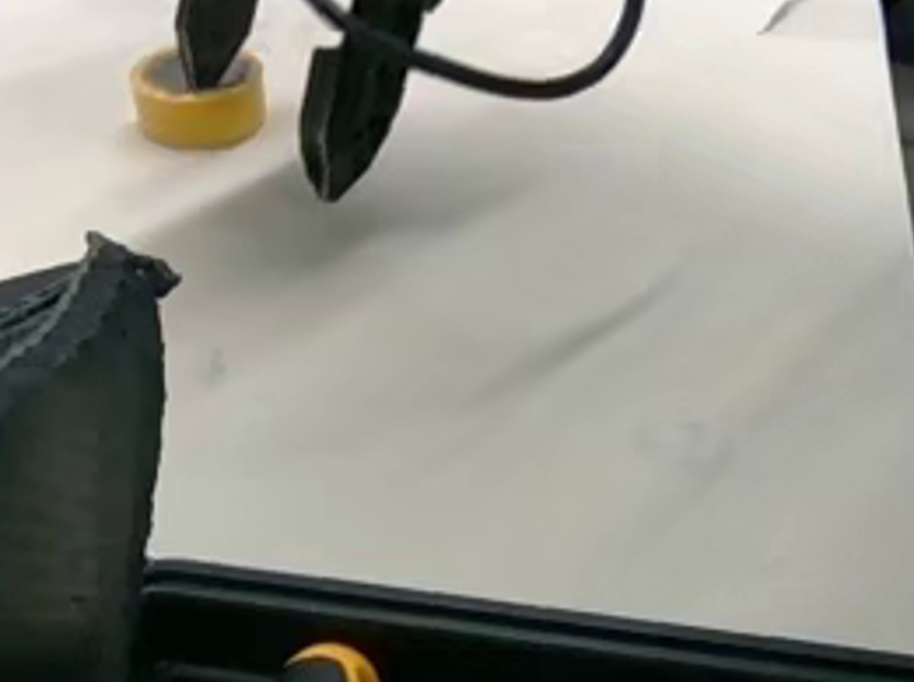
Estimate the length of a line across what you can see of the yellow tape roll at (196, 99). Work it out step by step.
True size ≈ 4.4 cm
Edges: (134, 99), (264, 99)
Apparent size = 264 - 134 = 130 px
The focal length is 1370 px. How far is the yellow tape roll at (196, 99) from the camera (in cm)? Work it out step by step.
Distance from the camera = focal length × true size / apparent size = 1370 × 4.4 / 130 = 46.4 cm
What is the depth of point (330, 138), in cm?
42.2
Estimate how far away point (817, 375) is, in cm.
38.2
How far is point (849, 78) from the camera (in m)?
0.52
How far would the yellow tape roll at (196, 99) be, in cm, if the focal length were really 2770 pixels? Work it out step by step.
Distance from the camera = focal length × true size / apparent size = 2770 × 4.4 / 130 = 93.8 cm
